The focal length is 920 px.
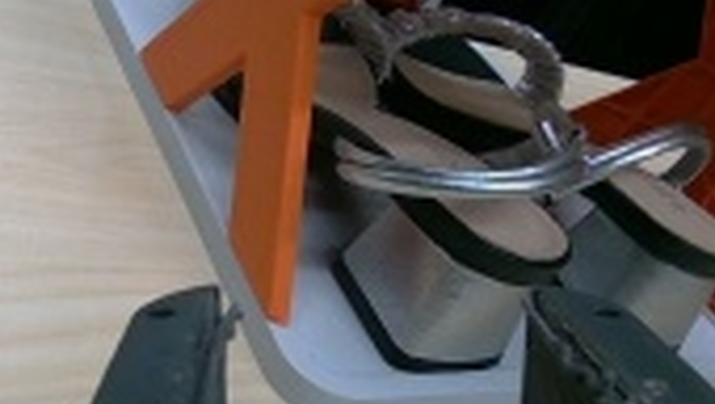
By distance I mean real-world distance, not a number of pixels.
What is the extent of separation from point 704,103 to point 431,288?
8.05 inches

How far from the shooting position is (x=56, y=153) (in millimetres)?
309

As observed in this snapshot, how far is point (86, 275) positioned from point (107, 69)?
125 millimetres

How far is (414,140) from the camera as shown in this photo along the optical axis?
32.0 cm

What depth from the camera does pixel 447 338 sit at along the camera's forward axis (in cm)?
28.4

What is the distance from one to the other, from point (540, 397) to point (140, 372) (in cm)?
4.3

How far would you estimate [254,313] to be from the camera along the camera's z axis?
10.95 inches

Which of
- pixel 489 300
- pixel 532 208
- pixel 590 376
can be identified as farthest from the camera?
pixel 532 208

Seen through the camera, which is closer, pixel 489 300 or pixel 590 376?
pixel 590 376

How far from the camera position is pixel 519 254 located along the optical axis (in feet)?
0.886

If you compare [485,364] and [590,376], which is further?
[485,364]

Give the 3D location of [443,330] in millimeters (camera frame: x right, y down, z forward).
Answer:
(26, 40, 282)

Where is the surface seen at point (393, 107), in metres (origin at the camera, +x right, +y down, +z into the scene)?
(0.015, -0.041, 0.418)

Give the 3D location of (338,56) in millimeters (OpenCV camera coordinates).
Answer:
(-9, -62, 408)

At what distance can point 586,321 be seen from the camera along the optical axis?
9.4 cm

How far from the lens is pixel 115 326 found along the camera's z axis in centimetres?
25.7

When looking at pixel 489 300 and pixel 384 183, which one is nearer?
pixel 384 183

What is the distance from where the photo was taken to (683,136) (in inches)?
13.65

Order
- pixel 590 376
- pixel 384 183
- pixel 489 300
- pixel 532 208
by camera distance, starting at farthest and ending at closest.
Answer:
pixel 532 208 → pixel 489 300 → pixel 384 183 → pixel 590 376

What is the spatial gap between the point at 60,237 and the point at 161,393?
0.690 ft

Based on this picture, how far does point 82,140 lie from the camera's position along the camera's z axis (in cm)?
32.2

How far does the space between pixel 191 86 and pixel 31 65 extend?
0.224ft
